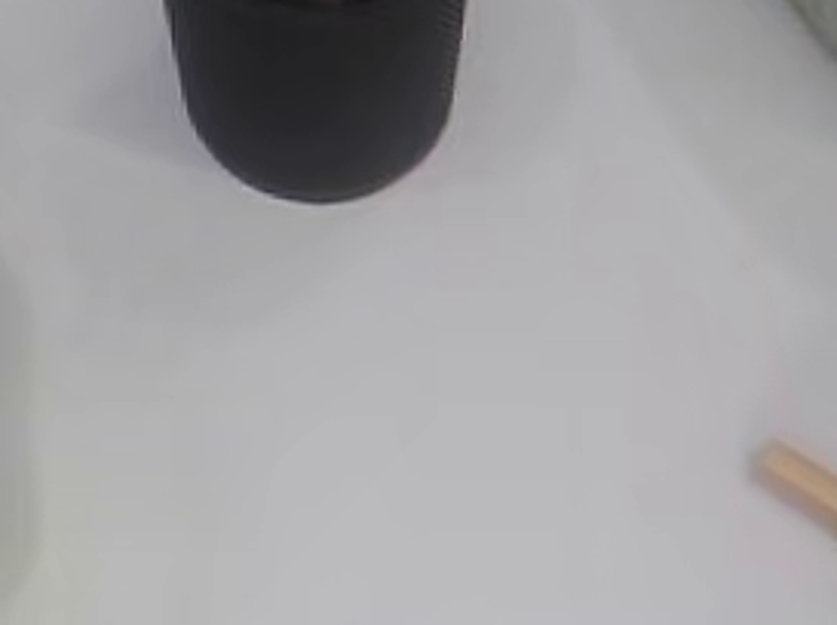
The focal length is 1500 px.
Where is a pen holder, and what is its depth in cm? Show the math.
Location: (320, 102)
Edge pixels: (170, 22), (461, 22)
Apparent size = 461 − 170 = 291 px
True size ≈ 7.2 cm
Depth = focal length × true size / apparent size = 1500 × 7.2 / 291 = 37.1 cm
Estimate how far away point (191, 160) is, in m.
0.44
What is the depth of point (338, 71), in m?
0.36
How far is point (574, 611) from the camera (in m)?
0.42
